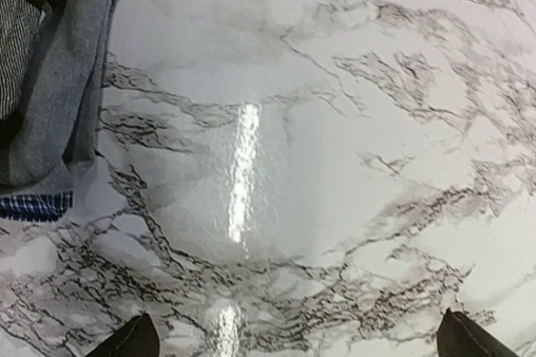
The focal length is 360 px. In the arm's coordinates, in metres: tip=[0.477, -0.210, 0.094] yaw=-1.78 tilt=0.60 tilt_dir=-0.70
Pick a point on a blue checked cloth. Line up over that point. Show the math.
Blue checked cloth: pixel (19, 207)
Going straight down, the gripper lands at: (248, 274)
Error right in the picture ≈ -0.108 m
Error up in the picture ≈ 0.034 m
Picture right, in the arm's axes = (cos(yaw), sin(yaw)) = (cos(-1.78), sin(-1.78)) = (-0.208, -0.978)
Picture up, in the arm's axes = (-sin(yaw), cos(yaw)) = (0.978, -0.208)
Move = error right * picture right + error up * picture up = -0.108 * (-0.208, -0.978) + 0.034 * (0.978, -0.208) = (0.056, 0.099) m
Goal = tip + move = (0.477, -0.210) + (0.056, 0.099) = (0.533, -0.111) m
Distance to move = sqrt(0.056^2 + 0.099^2) = 0.114 m
Lined up to begin with (within 0.02 m)? 0.114 >= 0.02, so no
